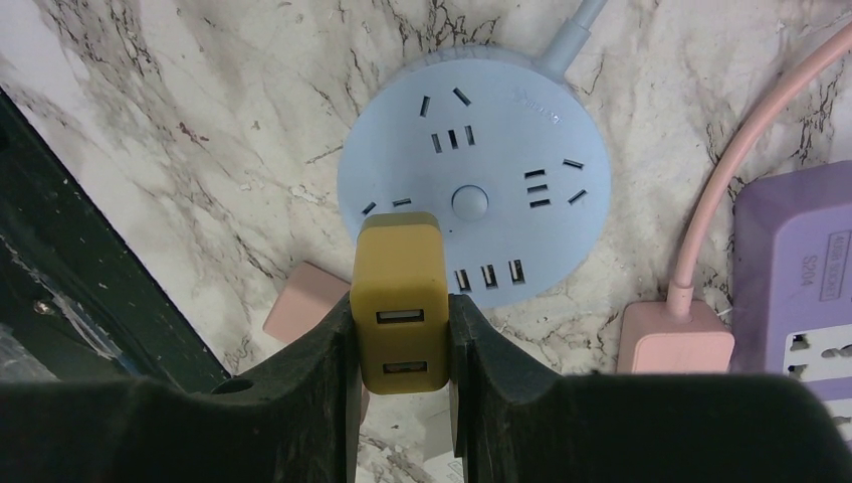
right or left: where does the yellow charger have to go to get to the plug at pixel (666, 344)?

right

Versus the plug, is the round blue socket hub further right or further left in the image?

left

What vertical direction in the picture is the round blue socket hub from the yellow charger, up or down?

up

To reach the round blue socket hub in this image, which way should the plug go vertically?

up

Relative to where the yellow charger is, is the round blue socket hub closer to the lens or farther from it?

farther

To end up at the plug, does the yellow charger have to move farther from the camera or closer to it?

farther

